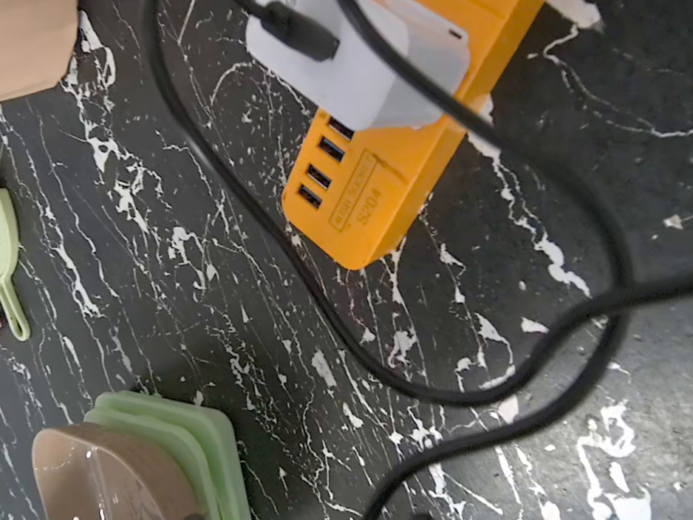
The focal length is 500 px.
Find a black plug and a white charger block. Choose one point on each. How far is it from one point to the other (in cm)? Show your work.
Black plug: pixel (289, 26), depth ≈ 12.9 cm
White charger block: pixel (354, 86), depth ≈ 13.3 cm
Gap in the image plane ≈ 2.2 cm
Depth gap = 13.3 − 12.9 = 0.4 cm
Straight-line distance = √(gap in the image plane² + depth gap²) = √(2.2² + 0.4²) = 2.2 cm
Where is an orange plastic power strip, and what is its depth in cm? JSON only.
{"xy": [363, 178], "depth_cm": 19.7}
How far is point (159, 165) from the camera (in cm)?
30.3
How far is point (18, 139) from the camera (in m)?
0.384
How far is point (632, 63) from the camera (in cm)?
16.5
